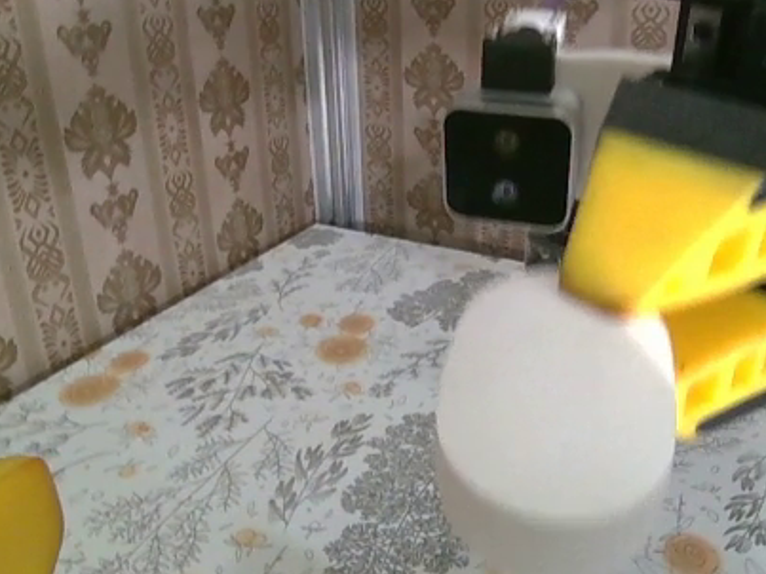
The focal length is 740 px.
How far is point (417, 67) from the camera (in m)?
0.767
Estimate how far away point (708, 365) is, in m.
0.157
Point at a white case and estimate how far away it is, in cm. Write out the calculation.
Position in the image: (552, 445)
Edge pixels: (435, 421), (674, 430)
Span in the image = sqrt((674 - 435)**2 + (430 - 421)**2) = 239 px
Physical span ~ 3.9 cm
Depth = focal length * physical span / span in the image = 740 * 3.9 / 239 = 12.1 cm
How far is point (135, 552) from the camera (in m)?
0.383
